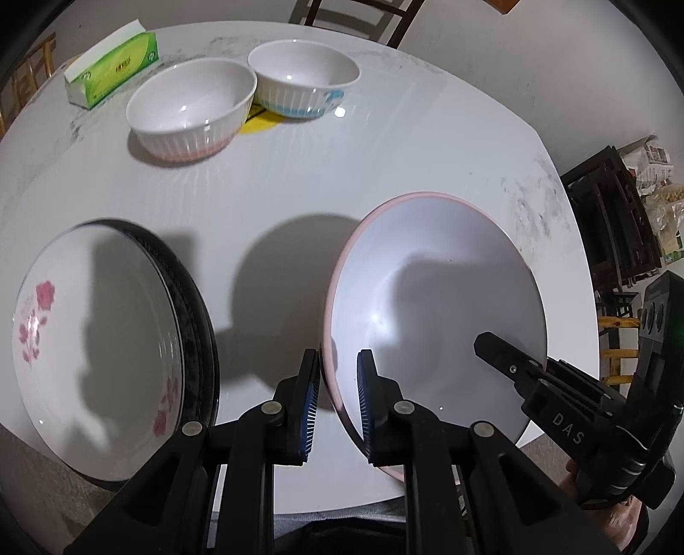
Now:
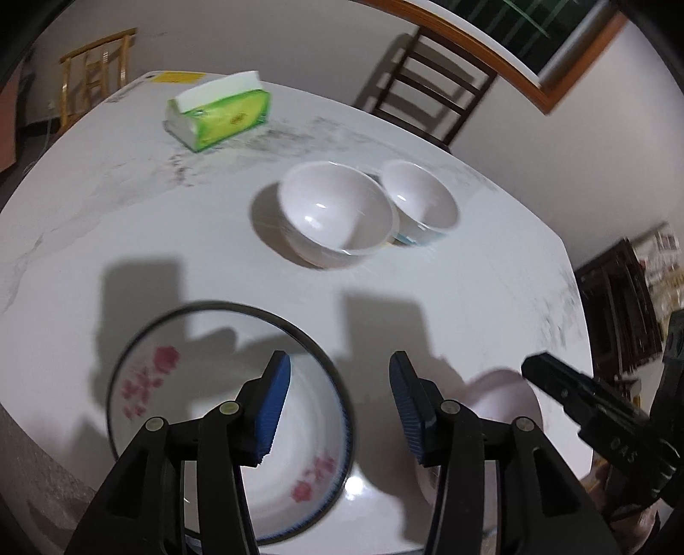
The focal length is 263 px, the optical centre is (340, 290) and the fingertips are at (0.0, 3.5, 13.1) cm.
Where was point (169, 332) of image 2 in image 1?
[42, 267]
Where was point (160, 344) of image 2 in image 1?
[39, 281]
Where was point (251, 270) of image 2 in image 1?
[121, 189]
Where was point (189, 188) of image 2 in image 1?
[82, 141]
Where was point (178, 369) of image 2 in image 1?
[56, 301]
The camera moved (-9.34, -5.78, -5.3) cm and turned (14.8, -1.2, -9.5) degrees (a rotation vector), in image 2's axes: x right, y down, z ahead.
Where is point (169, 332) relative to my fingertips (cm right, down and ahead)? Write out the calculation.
Same point in image 1: (42, 267)
Lens distortion: too large to triangulate
Estimated depth ≈ 15.8 cm
Right of the camera ≈ -12.3 cm
Down from the camera ≈ 3.0 cm
From the fingertips = (right, down, depth) − fingertips = (-12.3, 3.0, 15.8) − (0.0, 3.5, 13.1) = (-12.3, -0.5, 2.7) cm
Between the fingers? no
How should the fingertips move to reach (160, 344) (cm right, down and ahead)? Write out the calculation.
Same point in image 1: (39, 281)
Lens distortion: too large to triangulate
Estimated depth ≈ 15.5 cm
Right of the camera ≈ -13.0 cm
Down from the camera ≈ 3.9 cm
From the fingertips = (right, down, depth) − fingertips = (-13.0, 3.9, 15.5) − (0.0, 3.5, 13.1) = (-13.0, 0.4, 2.4) cm
Between the fingers? no
